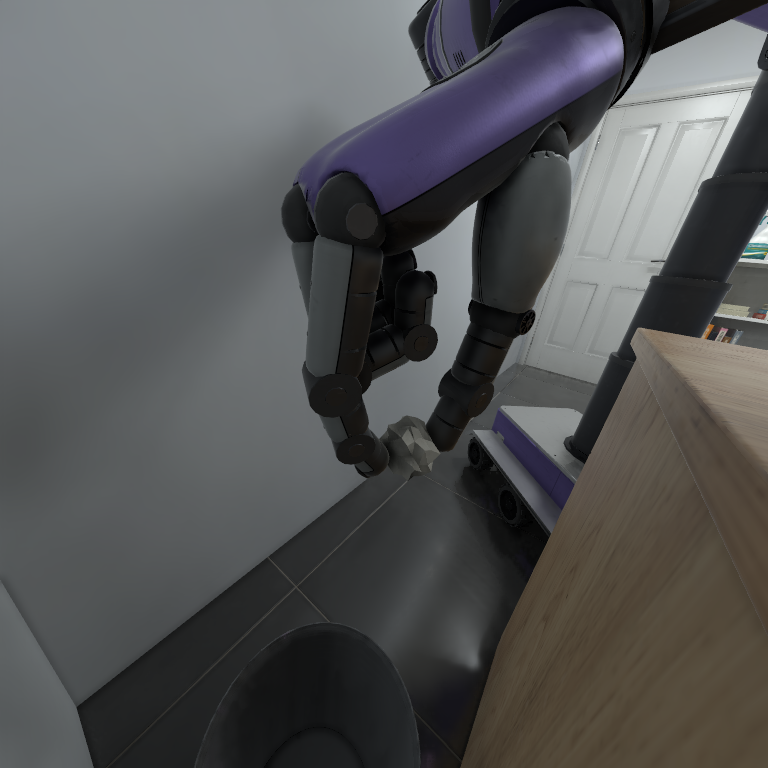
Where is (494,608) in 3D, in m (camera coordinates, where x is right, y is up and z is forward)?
(0.280, -0.569, 0.734)

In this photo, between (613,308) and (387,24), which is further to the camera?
(613,308)

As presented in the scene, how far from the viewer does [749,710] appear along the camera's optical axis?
71mm

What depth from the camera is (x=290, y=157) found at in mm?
490

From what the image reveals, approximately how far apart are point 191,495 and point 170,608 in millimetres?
261

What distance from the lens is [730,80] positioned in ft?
5.810

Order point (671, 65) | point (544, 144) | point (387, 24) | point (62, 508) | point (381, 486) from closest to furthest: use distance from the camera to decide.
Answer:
point (544, 144) → point (62, 508) → point (387, 24) → point (381, 486) → point (671, 65)

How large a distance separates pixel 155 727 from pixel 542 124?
0.909 m

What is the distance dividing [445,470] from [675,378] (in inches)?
43.50

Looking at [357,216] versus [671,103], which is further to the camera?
[671,103]

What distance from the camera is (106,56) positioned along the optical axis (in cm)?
30.4

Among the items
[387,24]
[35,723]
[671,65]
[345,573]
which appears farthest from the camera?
[671,65]

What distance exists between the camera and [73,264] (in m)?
0.333

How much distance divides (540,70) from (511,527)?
3.675 feet

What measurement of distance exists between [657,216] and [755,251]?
1.973ft

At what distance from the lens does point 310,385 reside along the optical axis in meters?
0.141

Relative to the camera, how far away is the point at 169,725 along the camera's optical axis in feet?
1.624

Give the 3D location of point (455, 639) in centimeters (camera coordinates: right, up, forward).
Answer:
(16.4, -58.4, 66.2)

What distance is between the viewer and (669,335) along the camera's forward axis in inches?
13.92

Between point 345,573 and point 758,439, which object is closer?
point 758,439

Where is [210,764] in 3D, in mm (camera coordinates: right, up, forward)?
(-193, -423, 322)

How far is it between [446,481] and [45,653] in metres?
1.044

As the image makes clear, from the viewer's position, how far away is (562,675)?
0.198m
